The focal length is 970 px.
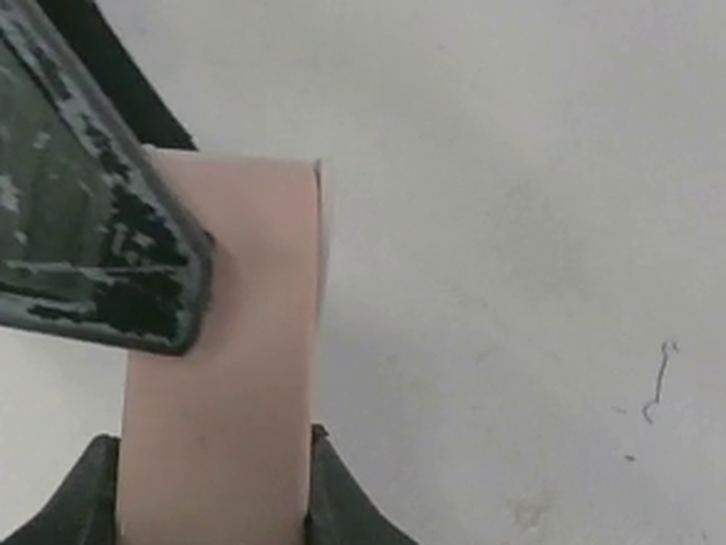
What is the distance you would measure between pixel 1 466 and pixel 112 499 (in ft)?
0.554

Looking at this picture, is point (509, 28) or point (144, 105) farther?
point (509, 28)

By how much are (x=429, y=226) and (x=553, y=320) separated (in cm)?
4.1

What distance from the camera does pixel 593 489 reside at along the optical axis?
24.5 cm

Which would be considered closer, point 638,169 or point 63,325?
point 63,325

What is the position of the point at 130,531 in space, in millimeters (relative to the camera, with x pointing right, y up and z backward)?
(-26, -29, -104)

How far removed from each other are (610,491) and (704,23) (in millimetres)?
127

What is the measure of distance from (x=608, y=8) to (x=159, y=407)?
213 mm

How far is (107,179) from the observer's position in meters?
0.097

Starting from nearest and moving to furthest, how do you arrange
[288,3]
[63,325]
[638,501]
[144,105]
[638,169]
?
1. [63,325]
2. [144,105]
3. [638,501]
4. [638,169]
5. [288,3]

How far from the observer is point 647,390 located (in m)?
0.250

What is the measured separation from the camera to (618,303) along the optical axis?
0.257 meters

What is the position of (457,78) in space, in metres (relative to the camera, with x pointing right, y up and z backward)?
(0.025, 0.054, -0.279)

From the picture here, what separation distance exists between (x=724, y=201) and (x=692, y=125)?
22 millimetres

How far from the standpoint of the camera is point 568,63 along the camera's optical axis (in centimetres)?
27.7

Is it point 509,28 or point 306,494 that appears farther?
point 509,28

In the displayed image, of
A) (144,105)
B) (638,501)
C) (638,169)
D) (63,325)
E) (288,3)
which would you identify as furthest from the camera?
(288,3)

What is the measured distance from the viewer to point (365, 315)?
10.33 inches

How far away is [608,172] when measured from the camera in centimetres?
26.7

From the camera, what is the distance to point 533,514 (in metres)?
0.244

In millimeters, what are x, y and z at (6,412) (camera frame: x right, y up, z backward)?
(-103, -40, -265)

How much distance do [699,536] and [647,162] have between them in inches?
3.77

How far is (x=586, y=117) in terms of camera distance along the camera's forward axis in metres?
0.272
